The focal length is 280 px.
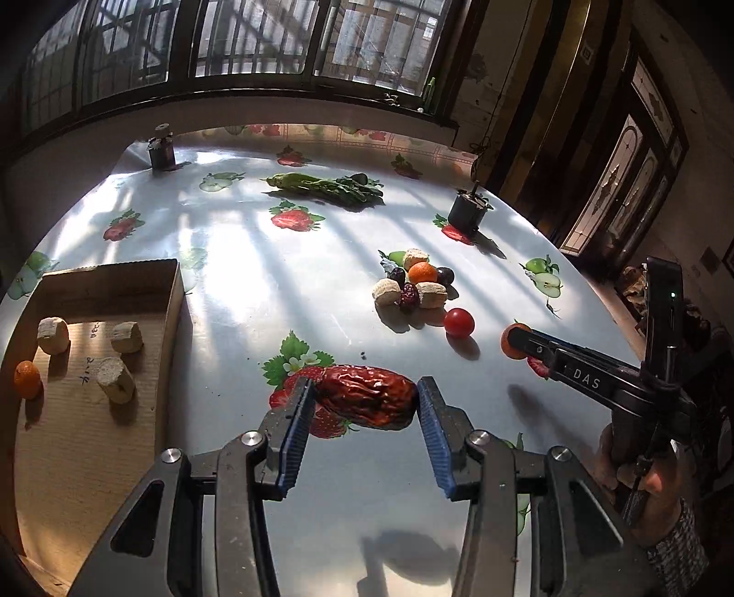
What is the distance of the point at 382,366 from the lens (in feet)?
0.777

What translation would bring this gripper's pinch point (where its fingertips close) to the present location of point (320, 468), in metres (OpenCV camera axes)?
(-0.030, 0.072, 0.036)

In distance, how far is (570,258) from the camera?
240.9cm

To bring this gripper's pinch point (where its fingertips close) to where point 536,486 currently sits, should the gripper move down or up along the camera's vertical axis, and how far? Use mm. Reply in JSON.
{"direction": "down", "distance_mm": 18}

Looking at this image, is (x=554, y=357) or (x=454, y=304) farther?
(x=454, y=304)

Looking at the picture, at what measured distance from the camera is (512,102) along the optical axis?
40.54 inches

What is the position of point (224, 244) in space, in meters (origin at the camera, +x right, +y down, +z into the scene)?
(-0.167, -0.077, 0.297)

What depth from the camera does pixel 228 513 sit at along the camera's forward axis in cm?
4.7

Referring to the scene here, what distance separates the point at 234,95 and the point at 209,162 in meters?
0.704

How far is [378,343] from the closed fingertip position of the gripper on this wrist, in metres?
0.122

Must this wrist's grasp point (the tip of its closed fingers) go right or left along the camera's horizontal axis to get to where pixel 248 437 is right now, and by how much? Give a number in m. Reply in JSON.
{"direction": "left", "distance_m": 0.036}

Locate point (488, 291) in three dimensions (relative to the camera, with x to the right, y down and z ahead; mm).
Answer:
(164, -24, 353)

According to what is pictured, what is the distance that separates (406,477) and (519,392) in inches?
5.88

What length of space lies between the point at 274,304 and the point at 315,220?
16.8cm

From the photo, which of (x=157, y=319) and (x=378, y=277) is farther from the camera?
(x=378, y=277)

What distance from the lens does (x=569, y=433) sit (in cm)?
22.1

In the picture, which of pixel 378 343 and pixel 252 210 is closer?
pixel 378 343

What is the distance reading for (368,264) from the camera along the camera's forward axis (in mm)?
328

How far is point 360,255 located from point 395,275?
68 millimetres

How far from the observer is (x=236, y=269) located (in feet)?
0.897

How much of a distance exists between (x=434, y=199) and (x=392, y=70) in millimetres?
1034

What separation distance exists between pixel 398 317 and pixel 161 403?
8.84 inches

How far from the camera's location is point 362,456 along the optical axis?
180 mm

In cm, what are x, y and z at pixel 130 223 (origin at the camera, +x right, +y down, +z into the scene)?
(-34.3, -12.5, 29.0)

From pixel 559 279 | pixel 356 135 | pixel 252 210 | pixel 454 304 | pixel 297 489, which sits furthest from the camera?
pixel 356 135

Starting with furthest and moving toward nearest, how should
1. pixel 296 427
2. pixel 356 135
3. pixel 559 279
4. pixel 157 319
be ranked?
pixel 356 135, pixel 559 279, pixel 157 319, pixel 296 427

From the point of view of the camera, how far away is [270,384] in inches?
7.91
